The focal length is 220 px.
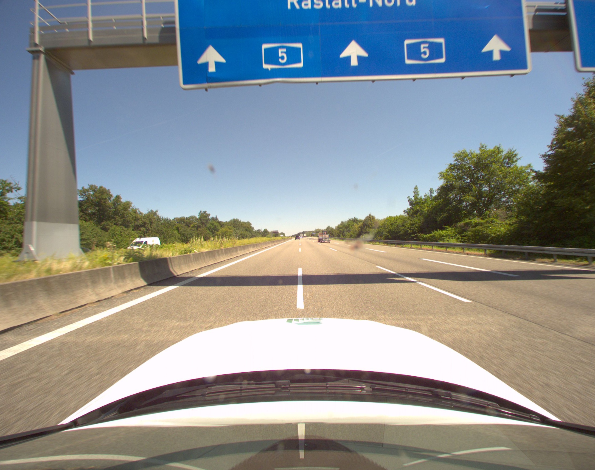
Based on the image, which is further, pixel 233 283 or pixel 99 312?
pixel 233 283

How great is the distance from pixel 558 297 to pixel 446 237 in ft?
66.6

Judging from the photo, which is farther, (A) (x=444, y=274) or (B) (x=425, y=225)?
(B) (x=425, y=225)

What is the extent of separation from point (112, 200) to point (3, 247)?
26.6 meters

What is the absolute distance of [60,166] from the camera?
21.5ft

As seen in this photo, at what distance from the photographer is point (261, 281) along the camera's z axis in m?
7.70

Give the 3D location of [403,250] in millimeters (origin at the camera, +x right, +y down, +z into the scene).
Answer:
(9674, 1580, 21084)

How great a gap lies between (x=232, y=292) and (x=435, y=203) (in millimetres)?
34205

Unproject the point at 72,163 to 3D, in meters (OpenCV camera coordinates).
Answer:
(-7.04, -2.15, 6.84)

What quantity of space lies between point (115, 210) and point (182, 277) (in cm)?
6779

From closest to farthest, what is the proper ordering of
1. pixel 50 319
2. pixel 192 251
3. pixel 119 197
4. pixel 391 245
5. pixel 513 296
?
pixel 50 319, pixel 513 296, pixel 192 251, pixel 391 245, pixel 119 197

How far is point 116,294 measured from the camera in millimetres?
5841

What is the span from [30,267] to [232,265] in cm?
755

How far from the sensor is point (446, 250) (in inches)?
764

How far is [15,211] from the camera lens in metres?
37.2

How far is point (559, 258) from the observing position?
11846 millimetres

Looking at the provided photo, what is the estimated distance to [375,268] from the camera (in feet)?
33.0

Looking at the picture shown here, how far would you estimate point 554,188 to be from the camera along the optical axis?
47.7 feet

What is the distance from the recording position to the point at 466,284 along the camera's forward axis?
6.66 m

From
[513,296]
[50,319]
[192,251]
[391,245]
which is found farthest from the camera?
[391,245]

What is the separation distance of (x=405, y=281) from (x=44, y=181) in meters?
10.9

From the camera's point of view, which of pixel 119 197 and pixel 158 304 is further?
pixel 119 197

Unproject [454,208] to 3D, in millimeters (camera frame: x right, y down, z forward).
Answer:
(17356, -2880, 25275)
